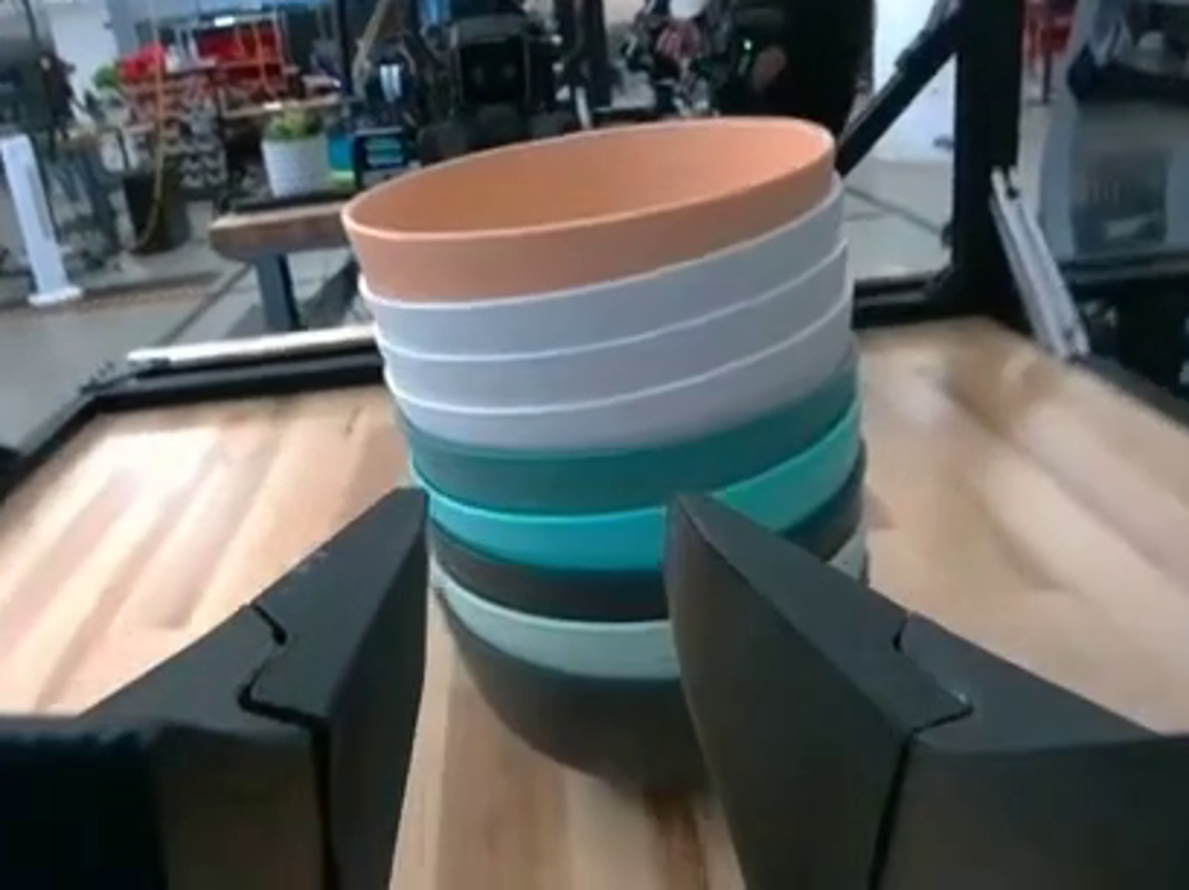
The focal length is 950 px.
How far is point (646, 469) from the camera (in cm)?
24.6
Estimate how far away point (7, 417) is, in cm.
356.9
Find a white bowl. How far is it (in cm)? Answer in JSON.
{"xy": [597, 312], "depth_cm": 23.2}
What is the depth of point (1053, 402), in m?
0.582
